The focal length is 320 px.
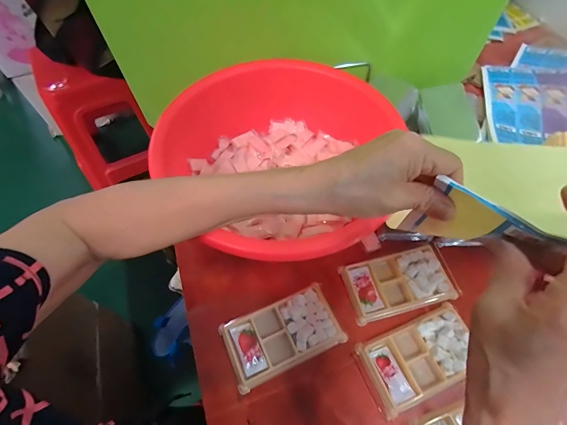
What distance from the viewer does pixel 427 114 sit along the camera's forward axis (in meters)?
0.537

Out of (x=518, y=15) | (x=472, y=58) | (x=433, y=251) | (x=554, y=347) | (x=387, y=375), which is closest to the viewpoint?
(x=554, y=347)

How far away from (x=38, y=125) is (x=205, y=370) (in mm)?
1666

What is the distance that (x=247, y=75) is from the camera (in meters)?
0.471

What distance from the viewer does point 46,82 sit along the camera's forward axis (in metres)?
0.887

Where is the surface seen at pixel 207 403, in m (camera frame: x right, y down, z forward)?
(-0.084, 0.213, 0.351)

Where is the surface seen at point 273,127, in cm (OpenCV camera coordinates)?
(-1.6, -14.5, 53.4)

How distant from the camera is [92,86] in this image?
90.5 cm

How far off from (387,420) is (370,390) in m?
0.031

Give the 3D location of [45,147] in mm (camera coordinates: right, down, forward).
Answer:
(-1203, -327, 1591)

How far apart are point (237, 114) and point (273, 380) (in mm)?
382

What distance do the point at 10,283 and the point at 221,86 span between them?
35.9 cm

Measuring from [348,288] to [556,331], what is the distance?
269 millimetres

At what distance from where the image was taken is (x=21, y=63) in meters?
1.082

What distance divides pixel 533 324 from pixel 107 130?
5.278 ft

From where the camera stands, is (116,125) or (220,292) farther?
(116,125)

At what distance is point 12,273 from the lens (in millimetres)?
208

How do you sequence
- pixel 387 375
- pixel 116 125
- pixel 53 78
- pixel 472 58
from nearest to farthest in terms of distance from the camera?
pixel 387 375
pixel 472 58
pixel 53 78
pixel 116 125

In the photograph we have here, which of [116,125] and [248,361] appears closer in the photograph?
[248,361]

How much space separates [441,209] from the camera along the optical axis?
0.731 ft

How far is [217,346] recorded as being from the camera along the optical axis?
0.383 metres

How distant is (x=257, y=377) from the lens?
358 mm

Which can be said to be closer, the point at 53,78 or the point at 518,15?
the point at 518,15
